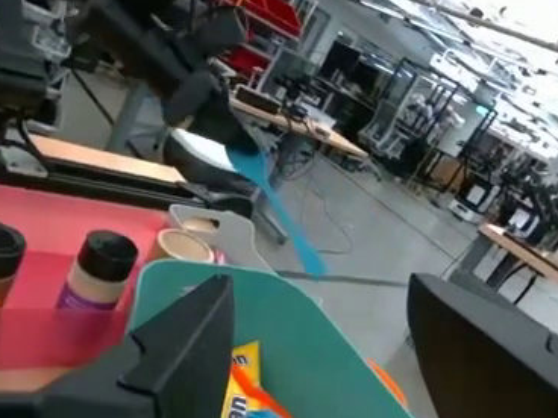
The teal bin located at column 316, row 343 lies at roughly 1.5 feet from the camera.
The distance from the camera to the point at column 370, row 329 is 9.3 feet.
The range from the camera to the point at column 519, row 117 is 16.4 feet.
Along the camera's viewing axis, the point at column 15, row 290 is 1.5 feet out.
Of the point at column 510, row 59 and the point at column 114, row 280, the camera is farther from the point at column 510, row 59.
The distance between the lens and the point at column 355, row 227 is 14.4 feet.
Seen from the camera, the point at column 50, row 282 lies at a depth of 1.6 feet.
